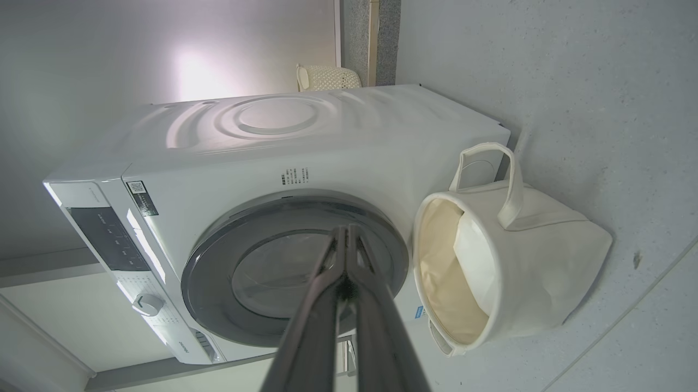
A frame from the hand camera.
spatial distance the surface at (360, 146) to the surface at (401, 70) (cm) ... 57
the surface at (360, 146) z distance from camera (cm) ... 48
the surface at (265, 194) → the surface at (329, 34) length (cm) ... 103
distance between the surface at (495, 335) and the surface at (580, 220) (cm) ... 23
range offset the surface at (329, 34) behind the surface at (495, 335) (cm) ... 83
